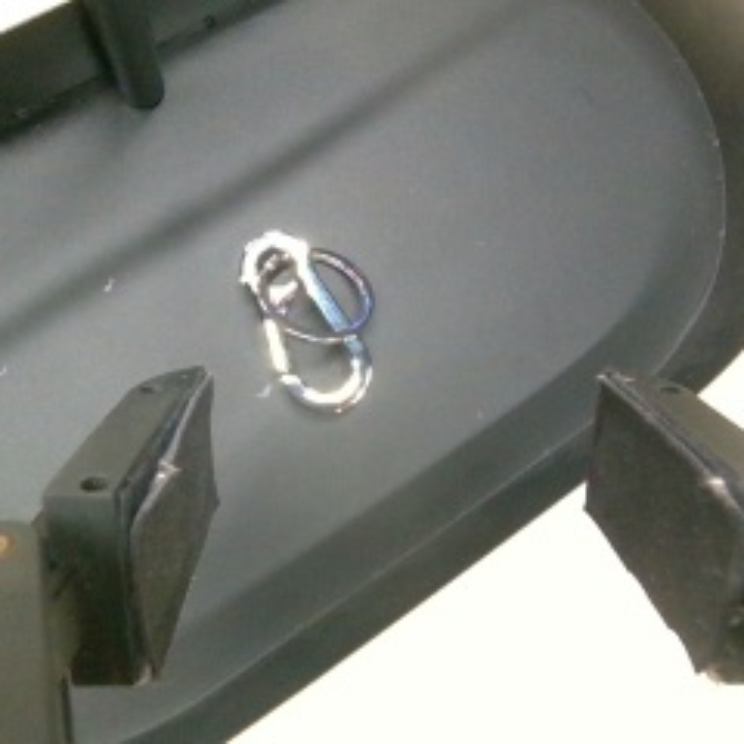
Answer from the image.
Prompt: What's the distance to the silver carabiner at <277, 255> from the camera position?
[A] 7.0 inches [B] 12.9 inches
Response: [A]

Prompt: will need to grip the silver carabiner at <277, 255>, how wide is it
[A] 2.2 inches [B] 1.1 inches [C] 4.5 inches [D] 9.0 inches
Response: [B]

